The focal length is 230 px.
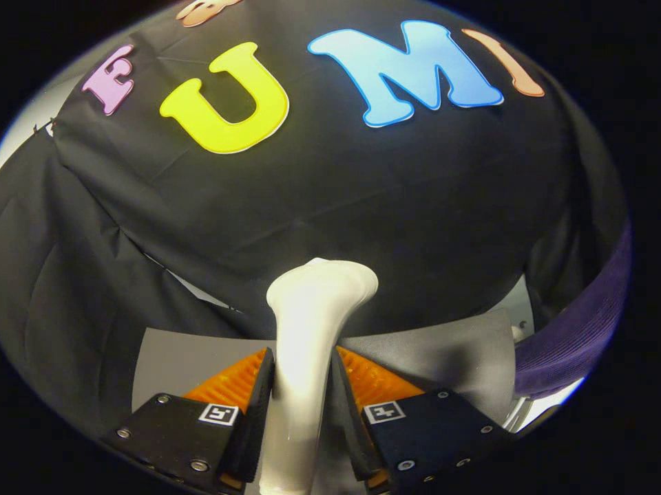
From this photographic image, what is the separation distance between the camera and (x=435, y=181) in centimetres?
49.0

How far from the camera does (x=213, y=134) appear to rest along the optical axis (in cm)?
43.9

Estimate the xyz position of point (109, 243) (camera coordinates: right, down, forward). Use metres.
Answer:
(-0.767, -0.031, 0.505)

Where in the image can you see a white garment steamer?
[308, 323]

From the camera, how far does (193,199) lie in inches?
22.20

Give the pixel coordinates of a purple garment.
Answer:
(583, 330)

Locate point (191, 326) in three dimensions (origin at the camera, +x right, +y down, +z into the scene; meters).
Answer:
(-0.523, 0.345, 0.691)

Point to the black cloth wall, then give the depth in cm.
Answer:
(335, 199), 57.8 cm

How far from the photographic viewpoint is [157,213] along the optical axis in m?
0.562

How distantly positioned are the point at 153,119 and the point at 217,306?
0.793 meters

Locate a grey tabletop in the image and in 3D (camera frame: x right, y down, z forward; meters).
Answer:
(445, 357), at (0.091, 0.093, 0.135)

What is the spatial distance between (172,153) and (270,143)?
0.280 m

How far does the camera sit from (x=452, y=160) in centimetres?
43.7

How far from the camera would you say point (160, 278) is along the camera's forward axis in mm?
672

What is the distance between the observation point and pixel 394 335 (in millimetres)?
164

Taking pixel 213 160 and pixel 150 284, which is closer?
pixel 213 160

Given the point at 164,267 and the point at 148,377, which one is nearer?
the point at 148,377

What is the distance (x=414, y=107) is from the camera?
14.13 inches

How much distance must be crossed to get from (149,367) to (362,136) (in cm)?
68.6

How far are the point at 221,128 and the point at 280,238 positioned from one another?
0.396m

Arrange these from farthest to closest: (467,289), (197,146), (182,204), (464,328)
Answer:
(467,289), (182,204), (197,146), (464,328)
